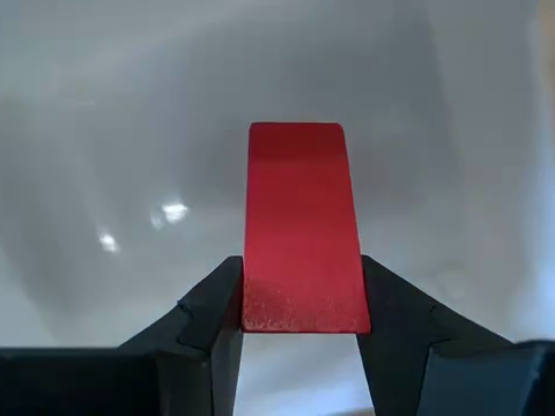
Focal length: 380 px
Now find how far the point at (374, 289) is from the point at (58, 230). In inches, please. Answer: 5.3 inches
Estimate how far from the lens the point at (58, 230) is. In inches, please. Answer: 6.1 inches
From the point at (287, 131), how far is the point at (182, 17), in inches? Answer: 2.3 inches
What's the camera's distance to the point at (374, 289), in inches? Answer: 3.4 inches
